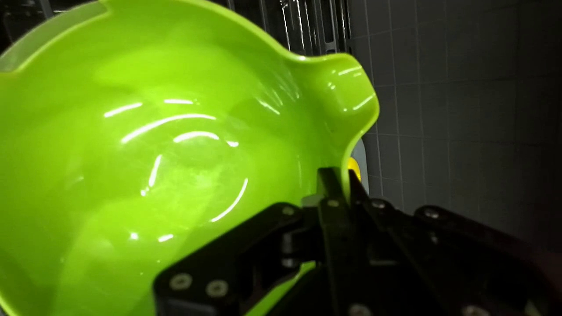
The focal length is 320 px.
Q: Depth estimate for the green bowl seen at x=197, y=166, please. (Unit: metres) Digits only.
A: 0.231
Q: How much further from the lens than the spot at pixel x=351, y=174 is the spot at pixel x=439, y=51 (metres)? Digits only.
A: 0.365
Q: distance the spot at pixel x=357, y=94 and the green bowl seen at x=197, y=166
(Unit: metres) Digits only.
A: 0.123
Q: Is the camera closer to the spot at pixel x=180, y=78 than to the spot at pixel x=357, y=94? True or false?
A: False.
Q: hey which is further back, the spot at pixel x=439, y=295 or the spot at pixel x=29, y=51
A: spot at pixel x=29, y=51
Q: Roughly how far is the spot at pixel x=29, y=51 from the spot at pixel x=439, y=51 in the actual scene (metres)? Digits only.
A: 0.543
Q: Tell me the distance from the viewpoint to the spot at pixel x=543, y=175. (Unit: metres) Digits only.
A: 0.467
